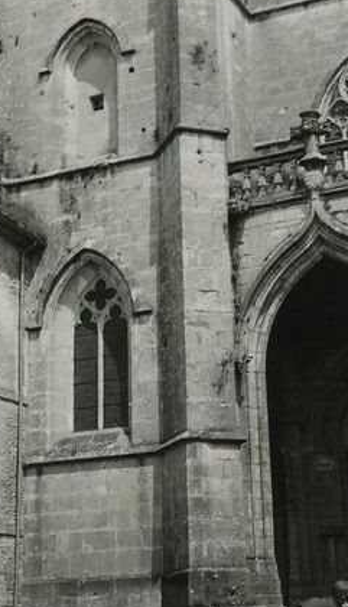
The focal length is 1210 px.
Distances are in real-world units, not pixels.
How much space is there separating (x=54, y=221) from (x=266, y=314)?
5154 millimetres

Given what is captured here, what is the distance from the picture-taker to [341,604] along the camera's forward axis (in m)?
11.1

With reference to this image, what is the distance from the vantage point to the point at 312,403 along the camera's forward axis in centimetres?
2408

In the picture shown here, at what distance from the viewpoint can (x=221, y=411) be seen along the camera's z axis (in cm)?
2068

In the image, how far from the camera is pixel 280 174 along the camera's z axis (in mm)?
21957

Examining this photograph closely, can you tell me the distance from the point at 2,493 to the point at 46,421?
1.63 metres

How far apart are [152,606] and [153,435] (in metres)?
2.91

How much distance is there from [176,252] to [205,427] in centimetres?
327

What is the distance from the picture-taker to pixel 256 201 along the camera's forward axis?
21910 mm

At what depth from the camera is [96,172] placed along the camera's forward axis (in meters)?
24.0

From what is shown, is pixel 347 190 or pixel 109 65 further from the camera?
pixel 109 65

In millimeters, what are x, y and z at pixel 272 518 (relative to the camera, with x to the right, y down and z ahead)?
(1685, 3672, 20957)

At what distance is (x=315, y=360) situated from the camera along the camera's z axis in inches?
957

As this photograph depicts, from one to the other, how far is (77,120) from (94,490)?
7.94 m

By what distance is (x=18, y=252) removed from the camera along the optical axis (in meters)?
24.1

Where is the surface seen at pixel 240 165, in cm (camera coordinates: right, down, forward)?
(124, -257, 2242)

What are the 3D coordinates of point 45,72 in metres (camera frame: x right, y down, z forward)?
(-2.75, -4.92, 25.58)

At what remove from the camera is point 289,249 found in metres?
21.4

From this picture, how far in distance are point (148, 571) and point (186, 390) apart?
3275mm

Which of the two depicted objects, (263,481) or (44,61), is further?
(44,61)
